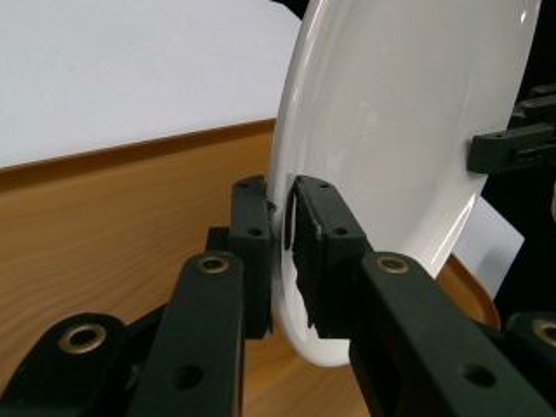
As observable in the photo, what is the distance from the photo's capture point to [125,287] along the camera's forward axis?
0.635 ft

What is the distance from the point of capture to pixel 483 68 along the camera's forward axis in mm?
214

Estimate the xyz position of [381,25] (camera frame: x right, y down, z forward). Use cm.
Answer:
(3.9, -7.0, 14.7)

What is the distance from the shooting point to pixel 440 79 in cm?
19.6

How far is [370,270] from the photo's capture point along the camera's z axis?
0.240ft

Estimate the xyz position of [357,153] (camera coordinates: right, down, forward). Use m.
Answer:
(0.034, -0.024, 0.166)

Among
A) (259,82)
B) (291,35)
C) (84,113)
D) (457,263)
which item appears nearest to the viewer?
(84,113)

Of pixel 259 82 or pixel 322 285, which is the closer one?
pixel 322 285

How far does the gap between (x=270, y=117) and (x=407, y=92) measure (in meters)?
0.210

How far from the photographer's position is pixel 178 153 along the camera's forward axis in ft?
0.898

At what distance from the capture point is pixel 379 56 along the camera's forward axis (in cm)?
15.6

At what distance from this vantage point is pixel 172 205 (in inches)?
9.55

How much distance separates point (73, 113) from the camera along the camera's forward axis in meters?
0.249

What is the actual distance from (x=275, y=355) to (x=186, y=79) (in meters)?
0.252

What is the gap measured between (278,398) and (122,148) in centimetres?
17.7

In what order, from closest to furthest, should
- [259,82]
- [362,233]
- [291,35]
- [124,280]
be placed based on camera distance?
[362,233] < [124,280] < [259,82] < [291,35]

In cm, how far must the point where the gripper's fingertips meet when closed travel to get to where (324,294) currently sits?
3.5

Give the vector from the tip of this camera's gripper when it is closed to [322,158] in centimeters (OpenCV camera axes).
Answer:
(1.4, -2.1, 3.4)

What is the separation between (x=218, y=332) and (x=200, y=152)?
0.244 m

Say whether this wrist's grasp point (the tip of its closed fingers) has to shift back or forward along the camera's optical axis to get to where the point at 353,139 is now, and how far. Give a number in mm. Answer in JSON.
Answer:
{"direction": "forward", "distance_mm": 50}

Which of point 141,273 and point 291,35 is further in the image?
point 291,35

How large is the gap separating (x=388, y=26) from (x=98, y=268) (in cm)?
17.7

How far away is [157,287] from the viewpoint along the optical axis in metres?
0.203

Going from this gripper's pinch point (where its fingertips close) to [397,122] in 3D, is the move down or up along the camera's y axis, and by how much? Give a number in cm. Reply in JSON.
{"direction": "up", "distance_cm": 4.3}

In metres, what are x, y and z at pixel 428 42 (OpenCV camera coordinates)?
(0.069, -0.077, 0.178)

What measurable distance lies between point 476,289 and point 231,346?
37.1 centimetres

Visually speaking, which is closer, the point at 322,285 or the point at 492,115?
the point at 322,285
